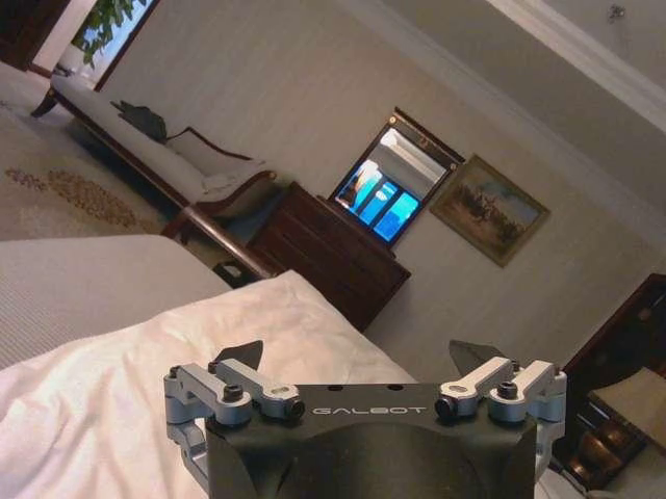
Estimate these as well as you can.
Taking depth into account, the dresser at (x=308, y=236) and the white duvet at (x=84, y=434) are 269 cm apart.
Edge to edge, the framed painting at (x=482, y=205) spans 81 cm.
